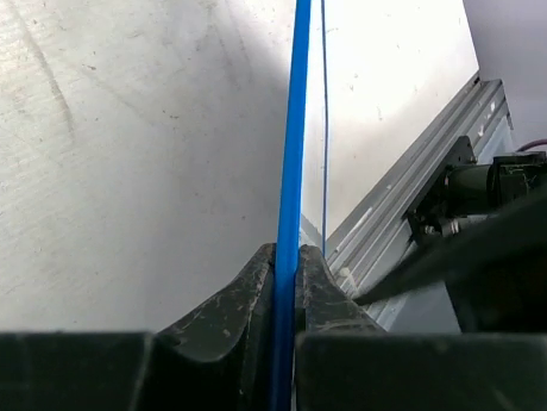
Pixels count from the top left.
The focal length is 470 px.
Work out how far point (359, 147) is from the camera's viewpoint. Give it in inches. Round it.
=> Approx. 18 in.
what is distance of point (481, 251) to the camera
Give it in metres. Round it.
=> Approx. 0.21 m.
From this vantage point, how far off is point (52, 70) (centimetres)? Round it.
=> Approx. 25 cm.
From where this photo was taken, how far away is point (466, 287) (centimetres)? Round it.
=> Approx. 21 cm.
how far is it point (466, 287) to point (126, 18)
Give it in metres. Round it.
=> Approx. 0.24 m.
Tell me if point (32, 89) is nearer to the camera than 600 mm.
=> Yes.
